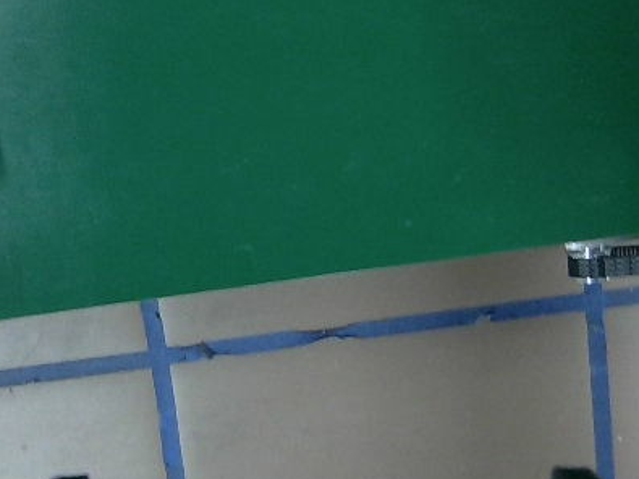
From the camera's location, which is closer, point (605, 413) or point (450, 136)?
point (450, 136)

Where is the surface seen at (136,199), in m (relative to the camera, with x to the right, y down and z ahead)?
(-0.080, -0.017, 0.321)

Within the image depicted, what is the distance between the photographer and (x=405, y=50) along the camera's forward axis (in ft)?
1.054

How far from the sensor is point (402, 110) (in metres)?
0.325

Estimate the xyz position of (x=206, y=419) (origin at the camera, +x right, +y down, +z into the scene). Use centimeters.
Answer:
(-6.4, 10.2, 42.2)

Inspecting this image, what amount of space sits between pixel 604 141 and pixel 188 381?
246 mm

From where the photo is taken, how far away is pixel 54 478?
0.421 metres

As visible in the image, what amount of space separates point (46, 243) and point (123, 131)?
0.196ft

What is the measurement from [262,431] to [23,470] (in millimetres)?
138

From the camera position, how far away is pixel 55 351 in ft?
1.339

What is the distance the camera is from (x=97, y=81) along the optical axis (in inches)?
12.33

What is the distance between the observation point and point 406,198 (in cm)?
33.0

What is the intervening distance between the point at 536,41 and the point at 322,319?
18.3 centimetres

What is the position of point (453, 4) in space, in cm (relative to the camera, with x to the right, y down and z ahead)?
(5.7, -10.0, 32.0)

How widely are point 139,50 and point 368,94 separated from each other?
0.326ft

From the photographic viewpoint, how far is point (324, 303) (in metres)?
0.416

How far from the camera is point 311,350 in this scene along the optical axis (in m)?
0.420

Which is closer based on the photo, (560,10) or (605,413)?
(560,10)

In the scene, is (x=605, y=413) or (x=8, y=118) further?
(x=605, y=413)

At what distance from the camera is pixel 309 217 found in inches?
12.88

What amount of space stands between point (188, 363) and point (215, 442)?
0.161 feet
